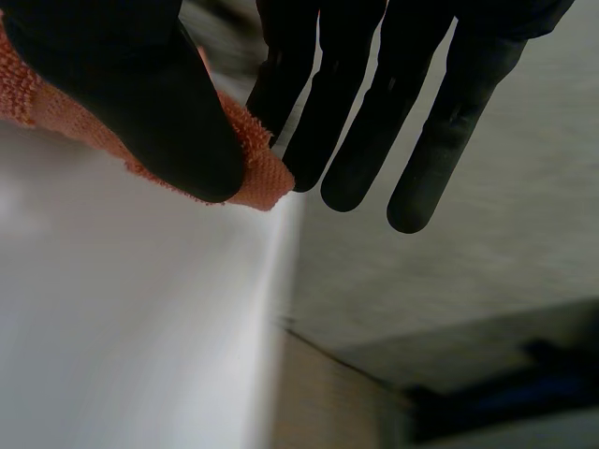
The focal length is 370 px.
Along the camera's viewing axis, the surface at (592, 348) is 111 cm out.
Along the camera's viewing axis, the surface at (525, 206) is 81 cm out.
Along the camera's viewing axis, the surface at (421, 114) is 70 cm out.
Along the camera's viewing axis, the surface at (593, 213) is 80 cm out.
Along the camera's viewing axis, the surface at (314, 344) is 122 cm out.
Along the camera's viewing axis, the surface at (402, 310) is 109 cm out.
